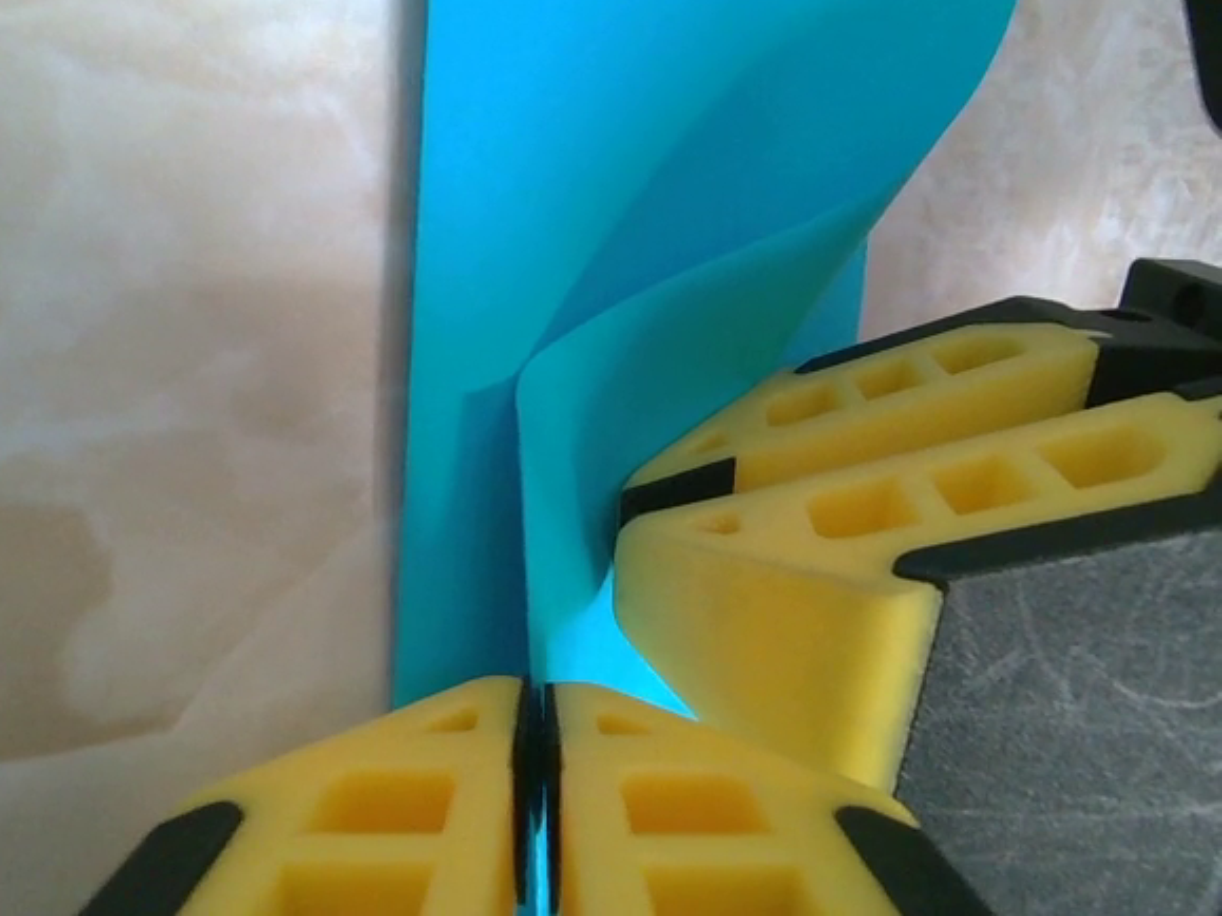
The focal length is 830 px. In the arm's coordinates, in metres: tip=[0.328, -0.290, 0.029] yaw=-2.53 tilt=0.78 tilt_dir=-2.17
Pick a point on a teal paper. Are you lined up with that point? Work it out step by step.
Teal paper: at (670, 136)
Where the gripper would land if it went straight down: (473, 679)
Offset right in the image ≈ 0.033 m
Offset up in the image ≈ 0.066 m
Image right, in the arm's axes = (cos(yaw), sin(yaw)) = (cos(-2.53), sin(-2.53)) = (-0.819, -0.574)
Image up, in the arm's axes = (-sin(yaw), cos(yaw)) = (0.574, -0.819)
Move = offset right * image right + offset up * image up = 0.033 * (-0.819, -0.574) + 0.066 * (0.574, -0.819) = (0.011, -0.073) m
New position = tip + move = (0.328, -0.290) + (0.011, -0.073) = (0.339, -0.363) m
Distance to move = sqrt(0.011^2 + (-0.073)^2) = 0.074 m
Lined up (within 0.02 m)? 0.074 >= 0.02, so no
